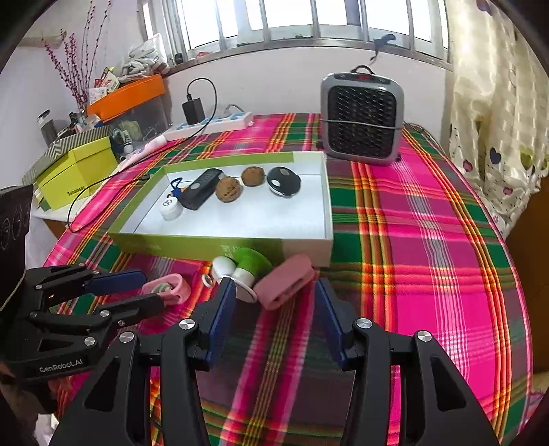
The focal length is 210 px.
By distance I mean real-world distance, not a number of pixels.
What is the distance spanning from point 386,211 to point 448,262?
9.1cm

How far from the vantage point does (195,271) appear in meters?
0.19

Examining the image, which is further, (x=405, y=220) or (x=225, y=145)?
(x=225, y=145)

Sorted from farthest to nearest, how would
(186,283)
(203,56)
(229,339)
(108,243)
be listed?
(203,56)
(108,243)
(186,283)
(229,339)

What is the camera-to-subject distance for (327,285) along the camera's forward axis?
10.7 centimetres

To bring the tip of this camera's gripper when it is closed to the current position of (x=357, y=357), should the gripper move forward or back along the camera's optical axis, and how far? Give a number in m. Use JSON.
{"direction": "back", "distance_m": 0.067}

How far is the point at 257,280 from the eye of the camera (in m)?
0.15

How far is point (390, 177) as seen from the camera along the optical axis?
251 millimetres

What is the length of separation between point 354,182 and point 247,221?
14.7 centimetres

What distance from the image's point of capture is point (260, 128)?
0.44 meters

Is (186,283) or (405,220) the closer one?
(186,283)

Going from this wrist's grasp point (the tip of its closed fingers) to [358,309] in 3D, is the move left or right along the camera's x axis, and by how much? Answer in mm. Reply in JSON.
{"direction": "right", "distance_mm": 63}

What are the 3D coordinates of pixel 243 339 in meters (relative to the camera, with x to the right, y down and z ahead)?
(-0.021, 0.080, 0.139)

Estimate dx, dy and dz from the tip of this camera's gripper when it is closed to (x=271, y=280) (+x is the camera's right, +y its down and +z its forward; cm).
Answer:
(-0.2, -0.1, 1.7)

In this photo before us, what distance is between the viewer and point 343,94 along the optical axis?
220 millimetres

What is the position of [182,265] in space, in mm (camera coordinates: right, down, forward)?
(-89, 35, 193)

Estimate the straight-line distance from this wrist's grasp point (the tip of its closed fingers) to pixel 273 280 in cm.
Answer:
1.6

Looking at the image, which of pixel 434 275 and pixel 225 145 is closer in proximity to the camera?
pixel 434 275

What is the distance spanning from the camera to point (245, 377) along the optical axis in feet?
0.39

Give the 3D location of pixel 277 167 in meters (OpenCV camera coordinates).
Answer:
(0.006, -0.076, 0.249)

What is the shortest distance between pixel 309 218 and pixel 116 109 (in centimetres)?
63.8

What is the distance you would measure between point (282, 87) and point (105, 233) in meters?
0.57

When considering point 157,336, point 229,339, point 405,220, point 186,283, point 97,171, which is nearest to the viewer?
point 157,336

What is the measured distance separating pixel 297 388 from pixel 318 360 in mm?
24

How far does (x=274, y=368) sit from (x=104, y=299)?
0.20m

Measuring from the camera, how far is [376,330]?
70mm

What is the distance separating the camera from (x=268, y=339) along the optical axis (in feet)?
0.45
